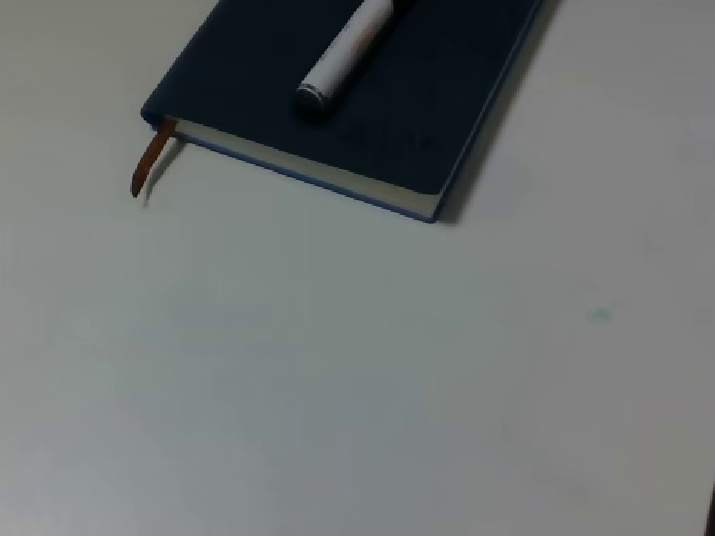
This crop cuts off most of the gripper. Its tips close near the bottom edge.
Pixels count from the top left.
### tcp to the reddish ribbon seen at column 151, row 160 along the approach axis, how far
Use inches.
12.7 inches

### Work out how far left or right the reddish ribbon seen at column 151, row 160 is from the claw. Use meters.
Left: 0.061 meters

